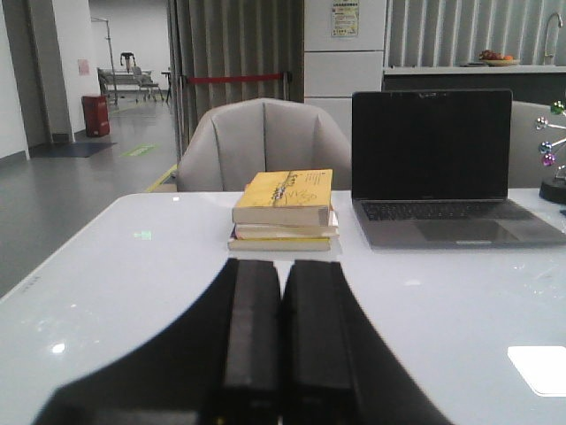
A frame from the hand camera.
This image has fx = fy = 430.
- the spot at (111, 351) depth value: 17.2 in.
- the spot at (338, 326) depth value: 3.4 in.
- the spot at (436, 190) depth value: 33.5 in.
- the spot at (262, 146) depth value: 48.7 in.
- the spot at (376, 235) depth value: 26.9 in.
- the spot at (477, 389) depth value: 14.9 in.
